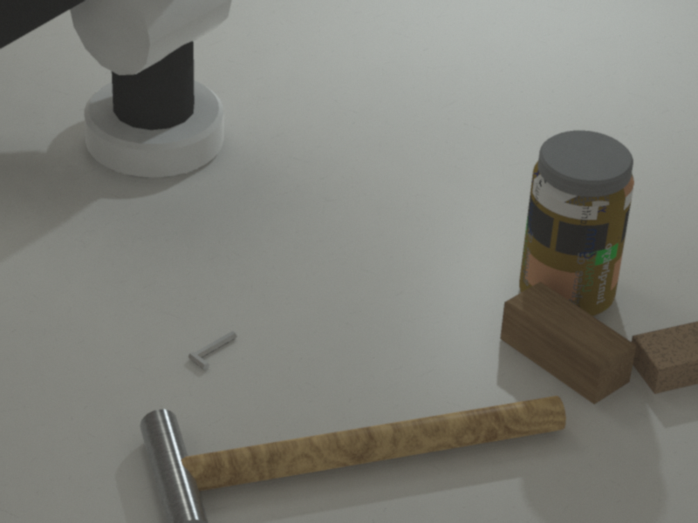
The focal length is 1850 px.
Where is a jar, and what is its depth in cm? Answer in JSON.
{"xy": [578, 218], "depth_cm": 136.8}
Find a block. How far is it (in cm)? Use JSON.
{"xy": [567, 342], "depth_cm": 135.4}
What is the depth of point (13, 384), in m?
1.349
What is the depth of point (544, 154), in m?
1.377
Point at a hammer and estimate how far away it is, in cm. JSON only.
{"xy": [325, 449], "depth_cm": 127.6}
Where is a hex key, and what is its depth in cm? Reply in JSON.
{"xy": [209, 349], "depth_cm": 138.2}
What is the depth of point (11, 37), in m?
1.487
